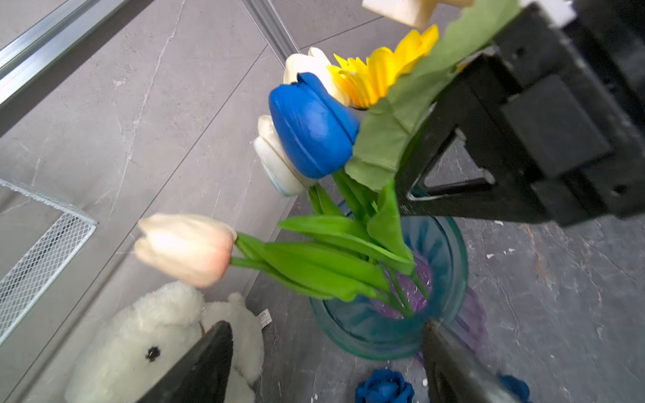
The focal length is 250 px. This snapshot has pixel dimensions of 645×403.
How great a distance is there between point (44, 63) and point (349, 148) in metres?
0.394

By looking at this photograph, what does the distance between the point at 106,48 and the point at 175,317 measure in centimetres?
35.0

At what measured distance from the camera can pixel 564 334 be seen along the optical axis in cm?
25.5

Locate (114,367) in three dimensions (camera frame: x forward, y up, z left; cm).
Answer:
(26.9, -16.0, 21.5)

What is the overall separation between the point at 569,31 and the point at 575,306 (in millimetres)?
299

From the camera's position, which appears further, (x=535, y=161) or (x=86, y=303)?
(x=86, y=303)

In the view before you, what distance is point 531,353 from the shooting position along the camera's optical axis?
0.260 metres

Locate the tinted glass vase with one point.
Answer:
[355,342]

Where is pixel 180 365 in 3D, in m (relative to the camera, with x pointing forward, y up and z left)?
(0.074, -0.043, 0.040)

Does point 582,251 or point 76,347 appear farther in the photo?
point 76,347

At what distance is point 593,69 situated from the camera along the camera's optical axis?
0.249ft

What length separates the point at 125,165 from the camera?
1.236 feet

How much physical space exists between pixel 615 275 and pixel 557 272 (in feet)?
0.147

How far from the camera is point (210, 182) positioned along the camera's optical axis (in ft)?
1.565

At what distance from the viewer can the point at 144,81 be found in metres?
0.381

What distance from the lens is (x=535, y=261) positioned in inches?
11.64

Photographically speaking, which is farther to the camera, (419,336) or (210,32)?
(210,32)

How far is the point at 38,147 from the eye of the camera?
308mm
